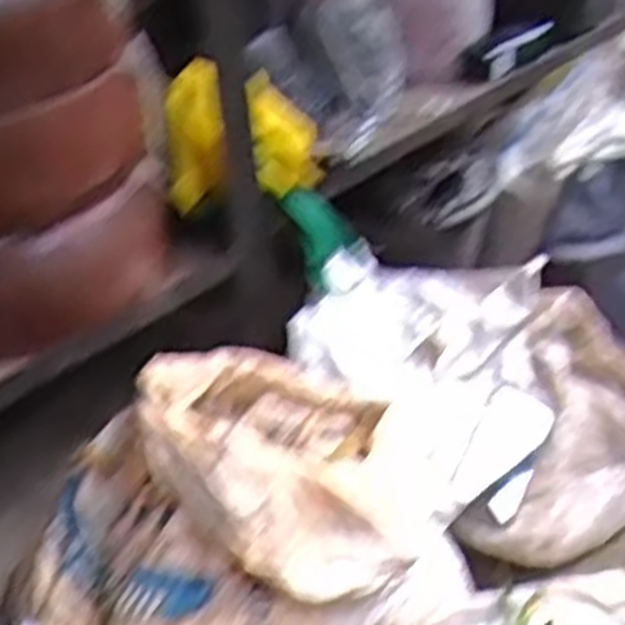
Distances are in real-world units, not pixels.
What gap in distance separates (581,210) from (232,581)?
822 millimetres

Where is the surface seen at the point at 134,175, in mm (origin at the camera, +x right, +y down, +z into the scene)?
(-180, -138, 1025)

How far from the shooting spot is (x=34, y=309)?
94.5 centimetres

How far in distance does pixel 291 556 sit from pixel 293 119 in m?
0.514

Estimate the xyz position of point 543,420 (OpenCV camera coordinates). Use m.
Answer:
(0.269, 0.126, 1.147)

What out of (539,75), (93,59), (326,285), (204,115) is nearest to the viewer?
(93,59)

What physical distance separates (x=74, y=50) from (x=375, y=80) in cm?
49.9

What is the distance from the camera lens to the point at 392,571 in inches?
34.14

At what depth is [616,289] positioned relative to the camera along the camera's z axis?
1249 mm

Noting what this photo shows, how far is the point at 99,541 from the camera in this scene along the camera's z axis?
879mm

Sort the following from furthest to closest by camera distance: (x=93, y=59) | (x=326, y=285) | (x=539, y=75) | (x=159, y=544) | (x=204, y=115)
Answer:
(x=539, y=75)
(x=326, y=285)
(x=204, y=115)
(x=93, y=59)
(x=159, y=544)

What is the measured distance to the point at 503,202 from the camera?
142.1cm

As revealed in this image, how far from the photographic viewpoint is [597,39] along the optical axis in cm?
144.7

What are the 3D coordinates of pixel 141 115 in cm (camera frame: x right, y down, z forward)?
(-17.5, -20.1, 103.5)

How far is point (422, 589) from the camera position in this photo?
1034mm

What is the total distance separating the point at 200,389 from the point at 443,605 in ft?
1.149

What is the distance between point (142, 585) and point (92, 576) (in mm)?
81

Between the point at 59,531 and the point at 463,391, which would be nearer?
the point at 59,531

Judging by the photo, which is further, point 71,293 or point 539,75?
point 539,75

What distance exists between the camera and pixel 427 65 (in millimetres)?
1389

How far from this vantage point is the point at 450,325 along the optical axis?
1216mm

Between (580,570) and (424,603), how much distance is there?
17.6 cm

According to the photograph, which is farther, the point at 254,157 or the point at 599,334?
the point at 599,334
